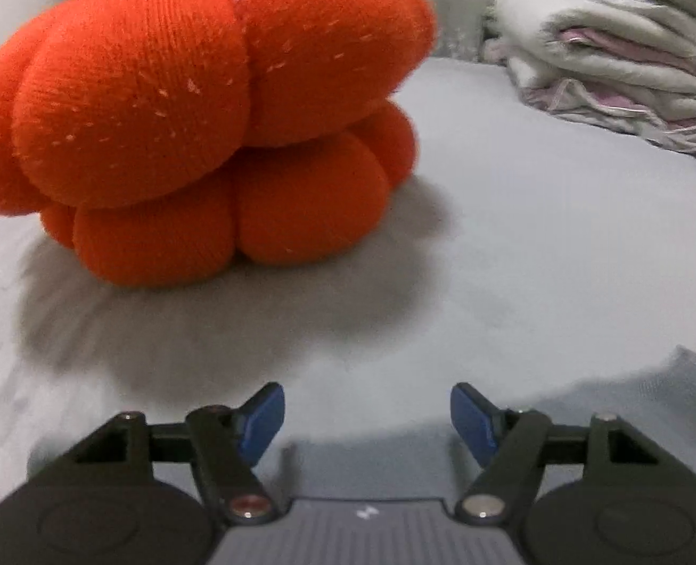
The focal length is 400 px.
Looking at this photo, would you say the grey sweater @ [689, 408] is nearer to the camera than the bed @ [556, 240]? Yes
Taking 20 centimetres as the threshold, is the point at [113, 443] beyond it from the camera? No
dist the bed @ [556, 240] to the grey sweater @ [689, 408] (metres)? About 0.181 metres
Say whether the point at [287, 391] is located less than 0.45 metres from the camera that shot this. Yes
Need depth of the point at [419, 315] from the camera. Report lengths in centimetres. About 22.8 centimetres
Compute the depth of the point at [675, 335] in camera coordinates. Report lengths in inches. About 8.8 inches
